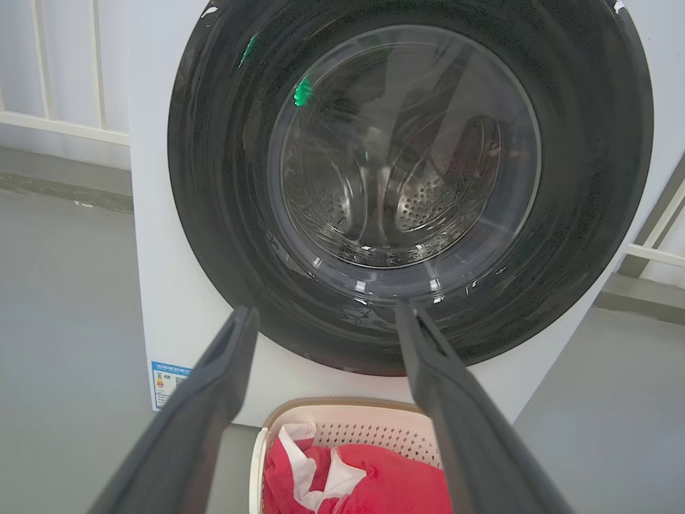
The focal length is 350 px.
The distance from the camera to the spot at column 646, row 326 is 1147 millimeters.
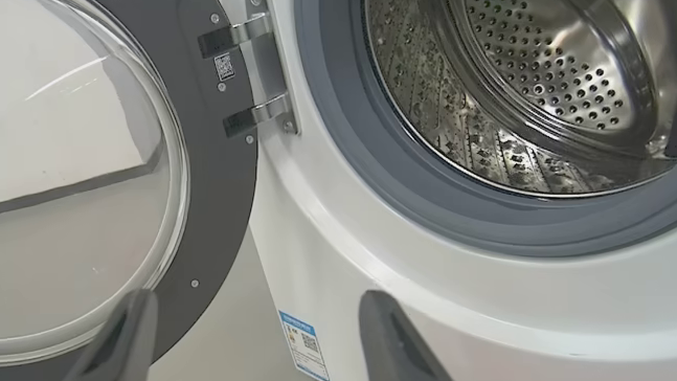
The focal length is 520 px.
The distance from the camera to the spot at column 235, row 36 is 426 millimeters.
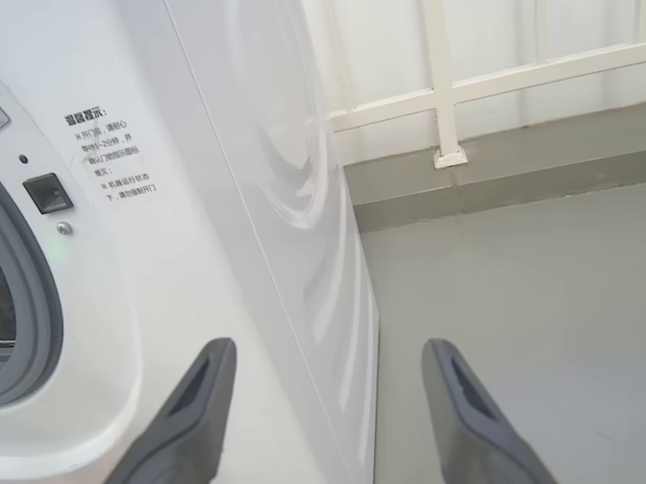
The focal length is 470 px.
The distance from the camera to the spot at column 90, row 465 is 368 millimeters.
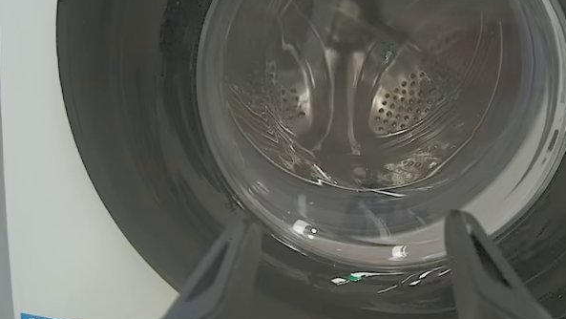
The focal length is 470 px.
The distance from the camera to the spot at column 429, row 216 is 434 millimeters.
